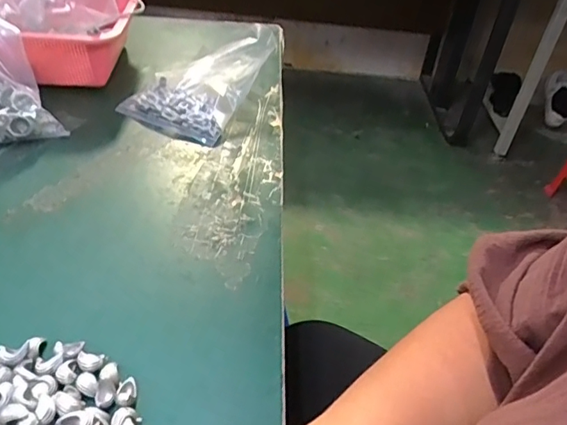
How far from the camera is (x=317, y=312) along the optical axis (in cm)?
128.7

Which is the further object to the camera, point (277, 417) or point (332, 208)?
point (332, 208)

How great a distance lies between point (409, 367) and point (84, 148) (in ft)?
1.372

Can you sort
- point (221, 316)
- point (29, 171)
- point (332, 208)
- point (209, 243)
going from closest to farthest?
point (221, 316) → point (209, 243) → point (29, 171) → point (332, 208)

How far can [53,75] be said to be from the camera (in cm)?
61.7

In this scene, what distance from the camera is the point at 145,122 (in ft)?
1.955

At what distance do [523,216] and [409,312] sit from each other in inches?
28.97

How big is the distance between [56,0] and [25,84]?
115 millimetres

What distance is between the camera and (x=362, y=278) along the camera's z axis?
141.8 centimetres

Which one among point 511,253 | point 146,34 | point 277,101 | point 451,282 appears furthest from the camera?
point 451,282

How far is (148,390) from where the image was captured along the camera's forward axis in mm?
333

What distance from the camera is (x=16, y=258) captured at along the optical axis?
421 mm

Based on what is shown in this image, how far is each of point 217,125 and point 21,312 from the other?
0.296 m

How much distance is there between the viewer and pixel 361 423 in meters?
0.251

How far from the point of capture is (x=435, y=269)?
148.6 centimetres

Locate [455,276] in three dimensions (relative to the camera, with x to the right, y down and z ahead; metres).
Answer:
(0.514, 0.190, 1.477)

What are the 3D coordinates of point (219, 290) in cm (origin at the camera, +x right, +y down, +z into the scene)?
(-5.3, 6.4, 40.7)

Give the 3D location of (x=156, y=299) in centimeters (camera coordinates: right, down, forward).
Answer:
(-10.2, 7.0, 39.9)

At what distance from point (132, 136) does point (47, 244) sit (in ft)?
0.579

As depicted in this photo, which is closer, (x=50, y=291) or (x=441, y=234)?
(x=50, y=291)

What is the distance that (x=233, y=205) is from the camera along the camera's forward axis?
0.490 metres

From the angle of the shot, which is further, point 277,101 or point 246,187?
point 277,101

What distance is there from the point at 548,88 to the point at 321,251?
1753 millimetres
